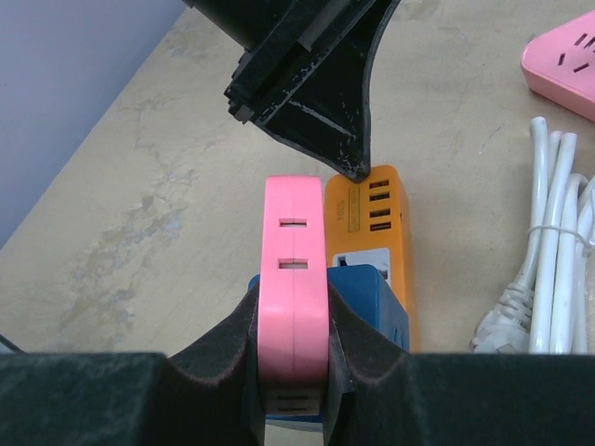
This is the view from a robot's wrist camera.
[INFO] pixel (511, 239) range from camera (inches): 9.2
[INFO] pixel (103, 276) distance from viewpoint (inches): 14.1
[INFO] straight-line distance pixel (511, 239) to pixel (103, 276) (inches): 12.8
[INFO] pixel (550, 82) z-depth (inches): 9.8
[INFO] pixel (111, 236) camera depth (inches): 15.2
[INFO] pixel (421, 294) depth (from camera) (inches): 9.4
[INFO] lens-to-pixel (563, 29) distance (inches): 9.9
